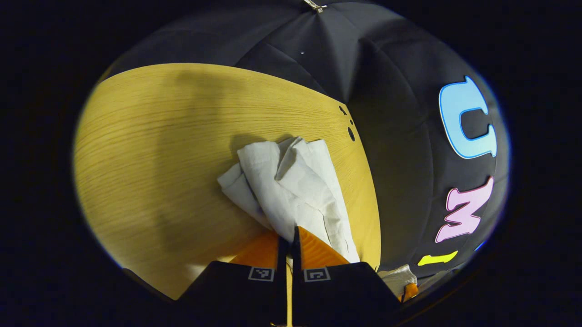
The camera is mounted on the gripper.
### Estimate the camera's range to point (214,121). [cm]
approx. 12.3 cm

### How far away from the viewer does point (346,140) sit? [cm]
approx. 43.1 cm

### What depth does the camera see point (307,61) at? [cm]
approx. 48.3 cm

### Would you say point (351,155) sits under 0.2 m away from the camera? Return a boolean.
false

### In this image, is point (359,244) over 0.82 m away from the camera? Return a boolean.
false

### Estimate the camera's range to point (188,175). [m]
approx. 0.095 m

